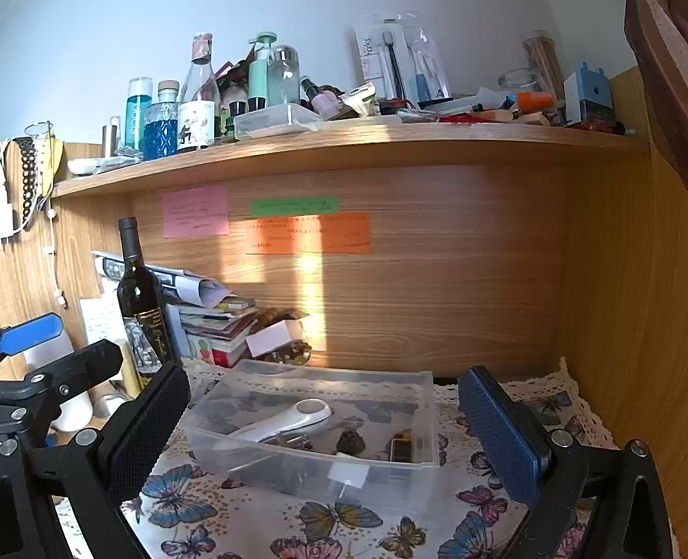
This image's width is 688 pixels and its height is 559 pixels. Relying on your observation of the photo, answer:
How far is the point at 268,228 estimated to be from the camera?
50.0 centimetres

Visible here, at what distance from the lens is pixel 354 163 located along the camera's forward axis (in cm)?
38.0

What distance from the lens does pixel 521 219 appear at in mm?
425

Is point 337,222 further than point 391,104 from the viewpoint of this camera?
Yes

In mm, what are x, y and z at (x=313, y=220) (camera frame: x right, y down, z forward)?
(-46, -90, 485)

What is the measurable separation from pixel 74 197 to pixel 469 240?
635 mm

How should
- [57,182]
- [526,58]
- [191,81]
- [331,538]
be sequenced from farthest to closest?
[526,58] > [57,182] > [191,81] > [331,538]

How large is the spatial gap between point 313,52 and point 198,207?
13.05 inches

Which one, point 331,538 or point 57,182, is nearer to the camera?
point 331,538

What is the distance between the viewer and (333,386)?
455mm

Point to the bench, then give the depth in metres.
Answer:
(331,524), 0.235 metres

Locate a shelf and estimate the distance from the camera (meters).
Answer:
[357,142], 0.245 meters

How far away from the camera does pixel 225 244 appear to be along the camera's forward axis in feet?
1.710

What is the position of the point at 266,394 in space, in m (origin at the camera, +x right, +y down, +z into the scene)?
(-0.111, 0.168, 0.438)

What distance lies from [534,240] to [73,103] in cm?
107.3

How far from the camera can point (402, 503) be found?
9.76 inches

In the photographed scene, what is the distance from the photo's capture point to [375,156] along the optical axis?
1.082 feet

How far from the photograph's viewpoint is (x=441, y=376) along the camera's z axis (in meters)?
0.507

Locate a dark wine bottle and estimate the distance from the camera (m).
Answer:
(140, 304), 0.365 m

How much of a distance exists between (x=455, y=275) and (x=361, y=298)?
15.0 centimetres
